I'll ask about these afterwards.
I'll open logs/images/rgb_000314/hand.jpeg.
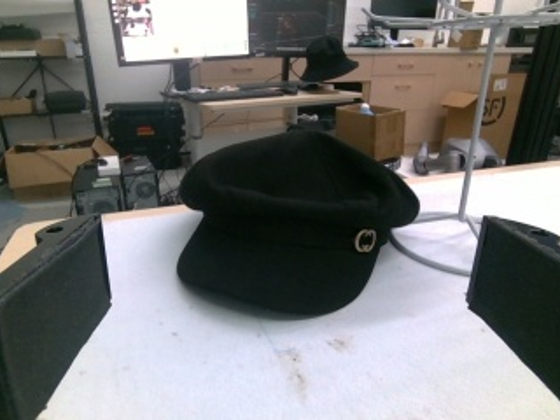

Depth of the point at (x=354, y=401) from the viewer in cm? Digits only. 21.7
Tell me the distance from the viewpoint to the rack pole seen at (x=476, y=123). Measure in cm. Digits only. 35.9
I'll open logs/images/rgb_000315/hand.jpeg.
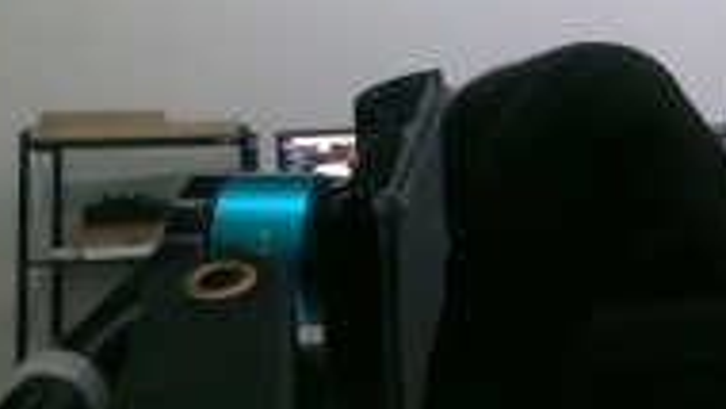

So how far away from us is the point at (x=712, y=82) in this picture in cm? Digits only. 319.0
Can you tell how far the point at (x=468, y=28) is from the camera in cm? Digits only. 321.1
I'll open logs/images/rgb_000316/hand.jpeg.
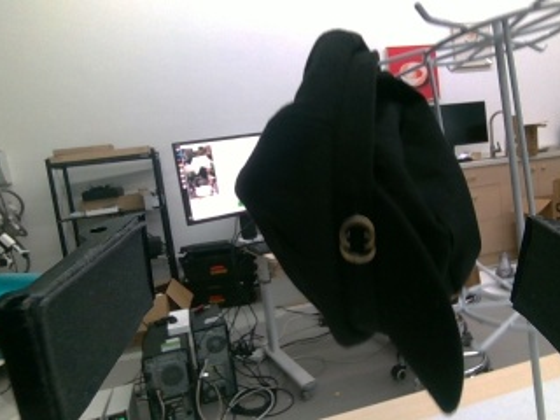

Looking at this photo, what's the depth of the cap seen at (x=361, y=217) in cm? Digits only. 19.1
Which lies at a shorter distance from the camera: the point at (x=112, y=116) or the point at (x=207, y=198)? point at (x=207, y=198)
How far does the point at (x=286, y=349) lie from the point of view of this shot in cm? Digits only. 210.6
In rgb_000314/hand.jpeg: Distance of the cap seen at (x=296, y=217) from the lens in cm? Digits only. 30.1
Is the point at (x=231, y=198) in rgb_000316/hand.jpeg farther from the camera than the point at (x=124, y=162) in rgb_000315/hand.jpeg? no
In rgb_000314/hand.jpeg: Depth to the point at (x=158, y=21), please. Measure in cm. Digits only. 156.1
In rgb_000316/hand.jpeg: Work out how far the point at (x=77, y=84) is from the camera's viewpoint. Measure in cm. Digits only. 293.2
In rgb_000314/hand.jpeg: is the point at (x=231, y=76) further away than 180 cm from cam yes
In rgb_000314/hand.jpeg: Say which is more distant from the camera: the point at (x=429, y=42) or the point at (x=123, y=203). point at (x=429, y=42)
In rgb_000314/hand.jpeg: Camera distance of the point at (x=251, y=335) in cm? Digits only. 26.5
